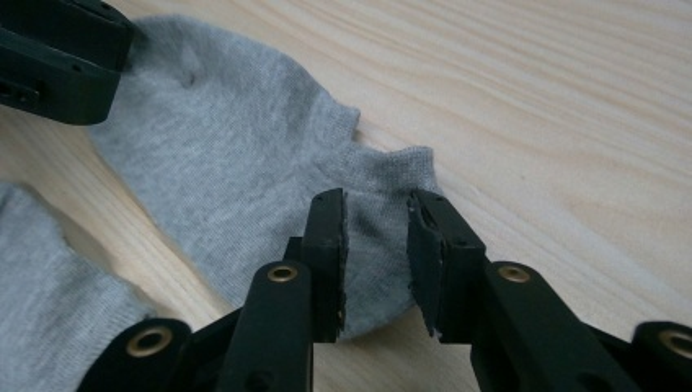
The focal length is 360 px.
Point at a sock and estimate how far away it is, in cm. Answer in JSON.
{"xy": [224, 136], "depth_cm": 12.8}
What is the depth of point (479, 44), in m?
0.157
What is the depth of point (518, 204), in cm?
12.1
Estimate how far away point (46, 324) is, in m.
0.105
